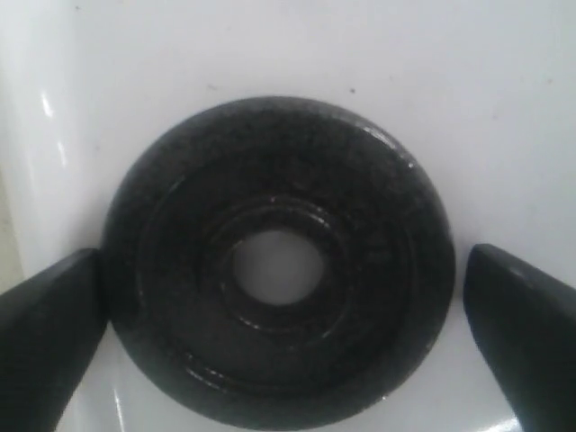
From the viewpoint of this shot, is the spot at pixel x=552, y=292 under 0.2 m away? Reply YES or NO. YES.
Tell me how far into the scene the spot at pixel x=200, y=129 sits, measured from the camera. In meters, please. Around 0.111 m.
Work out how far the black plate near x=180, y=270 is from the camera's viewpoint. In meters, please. Around 0.117 m.
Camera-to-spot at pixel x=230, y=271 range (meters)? Around 0.120 m.
